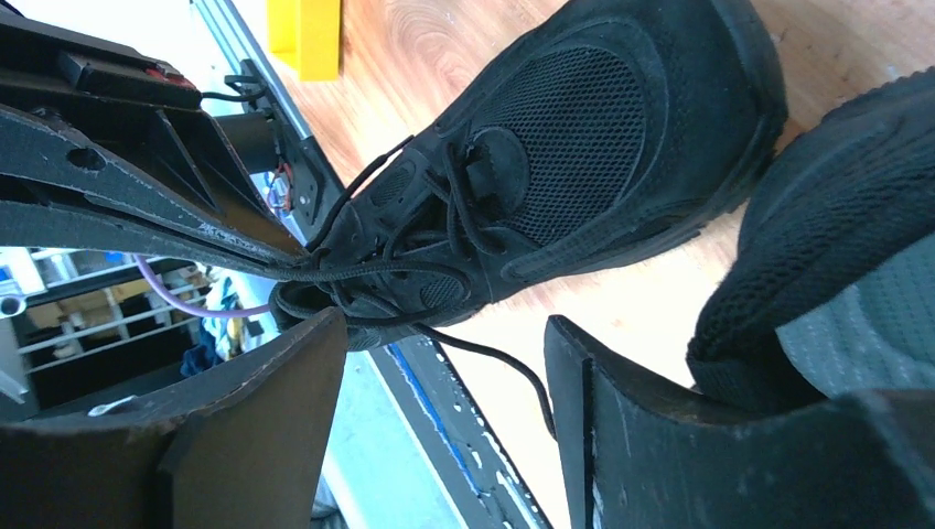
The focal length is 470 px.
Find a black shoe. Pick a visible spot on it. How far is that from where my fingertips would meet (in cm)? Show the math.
Where the fingertips would meet: pixel (443, 319), depth ~ 14.9 cm
Black shoe: pixel (599, 146), depth ~ 13.6 cm
Forward = object depth - fingertip depth = 13.6 - 14.9 = -1.3 cm
Right of the fingertips ~ 4.5 cm
Down from the fingertips ~ -5.1 cm
Total distance = sqrt(forward**2 + right**2 + down**2) = sqrt((-1.3)**2 + 4.5**2 + (-5.1)**2) = 6.9 cm
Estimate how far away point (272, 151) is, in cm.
48.9
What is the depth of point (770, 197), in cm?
11.8
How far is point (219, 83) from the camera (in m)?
0.638
